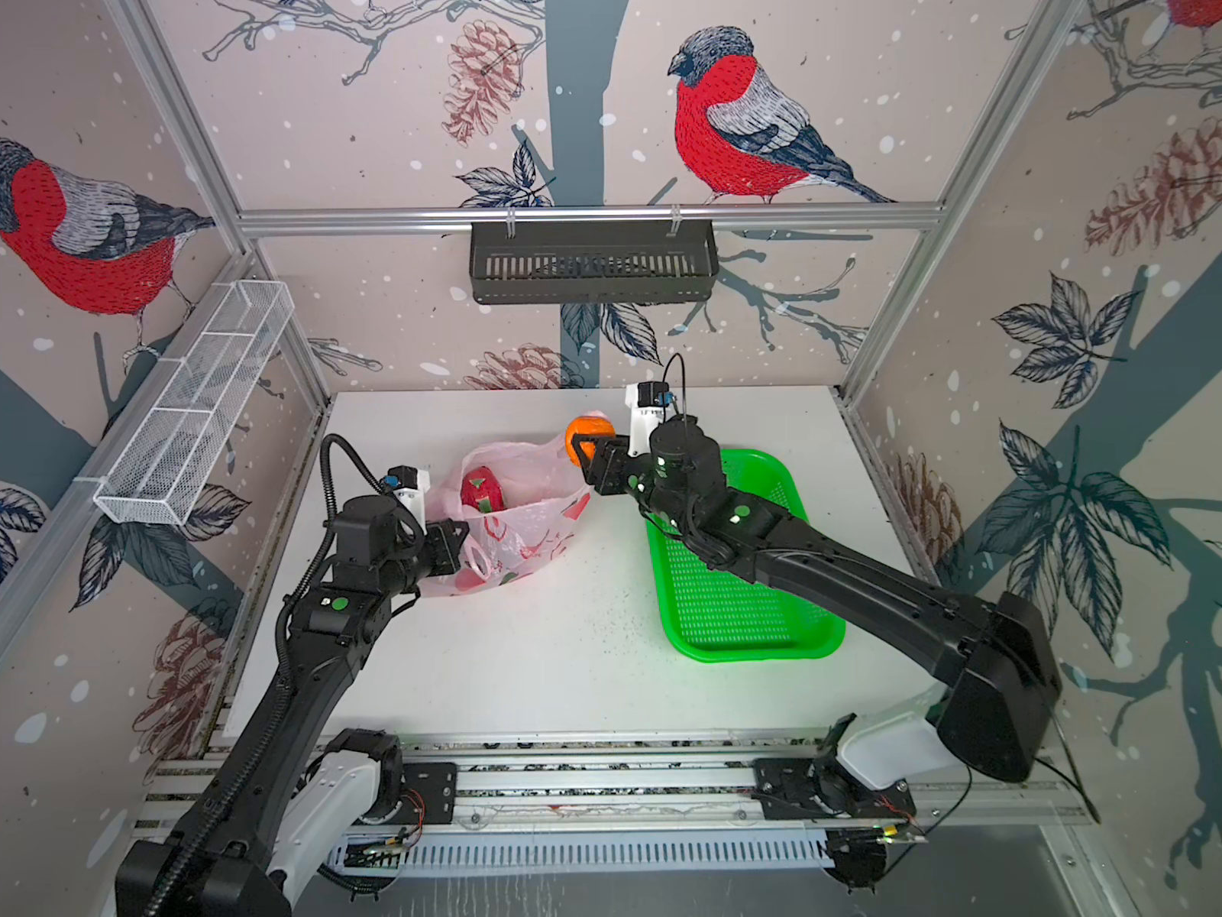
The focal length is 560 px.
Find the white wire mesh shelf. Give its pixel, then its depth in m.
(166, 462), 0.729 m
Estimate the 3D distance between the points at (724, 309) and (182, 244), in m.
0.97
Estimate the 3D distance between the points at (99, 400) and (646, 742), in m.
0.87
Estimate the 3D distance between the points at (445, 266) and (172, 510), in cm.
61.7
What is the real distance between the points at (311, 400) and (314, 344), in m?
0.14
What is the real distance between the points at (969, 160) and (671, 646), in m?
0.90
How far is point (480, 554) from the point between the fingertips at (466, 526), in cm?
4.6
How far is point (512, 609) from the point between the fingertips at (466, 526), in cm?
20.0
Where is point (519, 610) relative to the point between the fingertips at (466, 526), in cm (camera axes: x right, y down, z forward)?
6.9, 15.6, 11.8
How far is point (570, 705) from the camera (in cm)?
82.1
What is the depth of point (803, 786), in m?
0.74
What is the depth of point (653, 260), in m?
0.97
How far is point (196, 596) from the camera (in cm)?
87.9
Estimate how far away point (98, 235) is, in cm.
70.9
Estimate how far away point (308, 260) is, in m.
1.04
